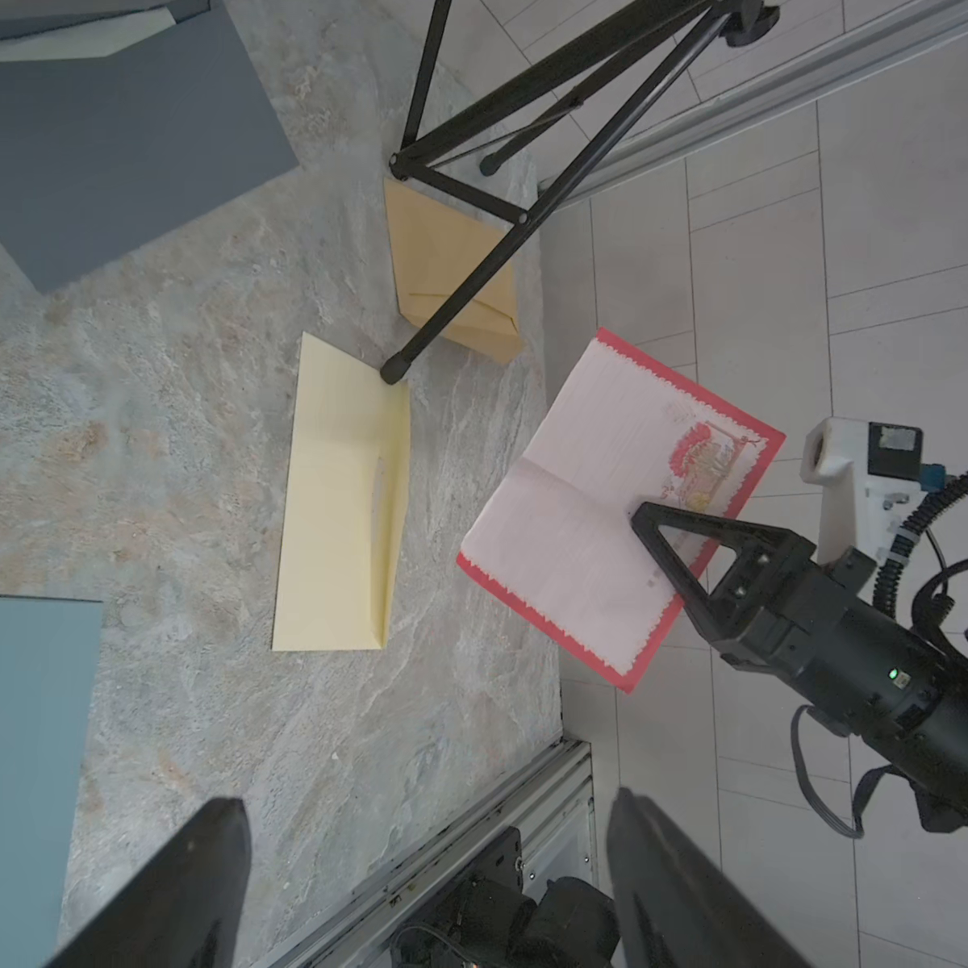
> Operator check: the dark grey envelope left or right of TCP?
left
> Teleop check — nudging the hand 57 cm forward, would it still be short of the dark grey envelope? Answer yes or no.
no
> Estimate how far the paper at <349, 469> sits to the left or right of the gripper tips.
6.5 cm to the left
